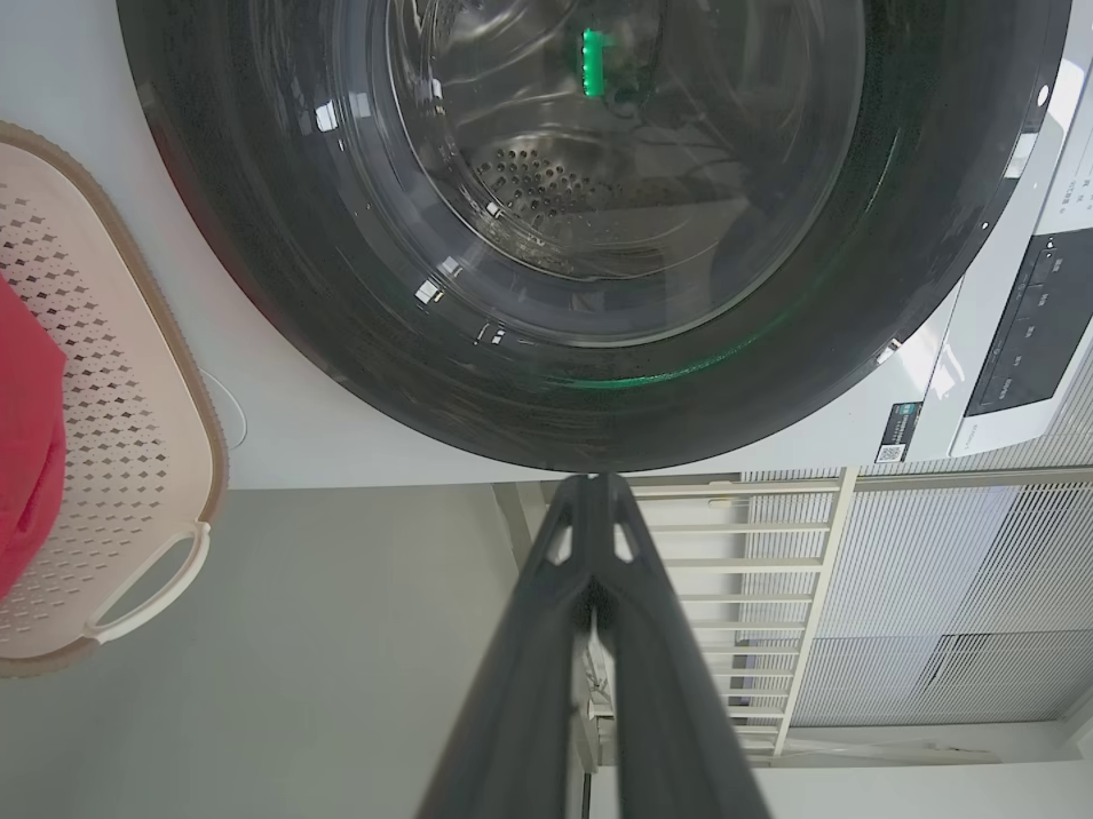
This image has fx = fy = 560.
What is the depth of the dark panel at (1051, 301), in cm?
43.2
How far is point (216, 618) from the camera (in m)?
0.598
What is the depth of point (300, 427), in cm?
47.8
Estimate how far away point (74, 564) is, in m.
0.363
